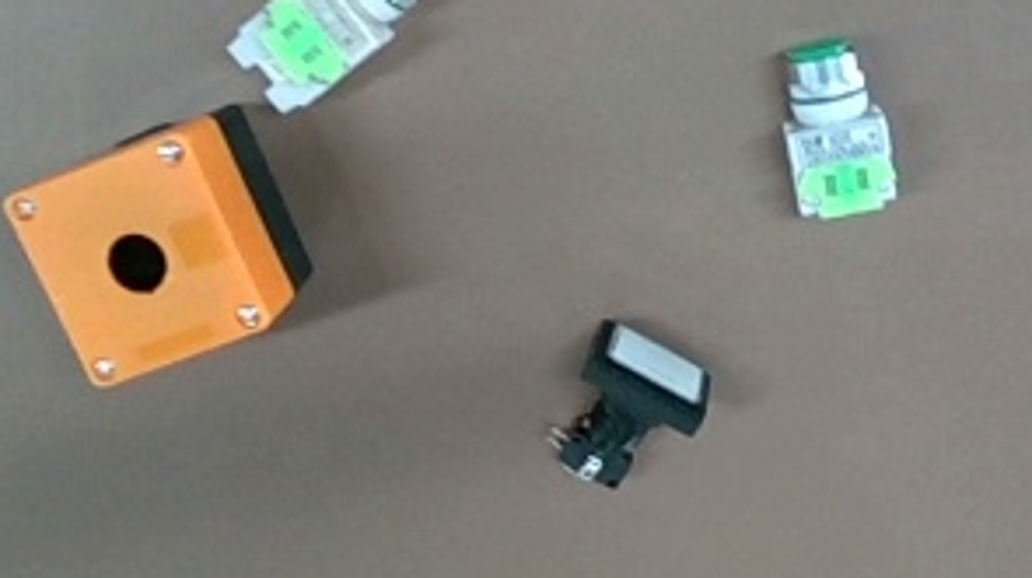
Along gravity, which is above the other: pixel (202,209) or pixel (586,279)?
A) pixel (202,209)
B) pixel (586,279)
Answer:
A)
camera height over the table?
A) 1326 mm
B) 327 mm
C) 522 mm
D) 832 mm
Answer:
C)
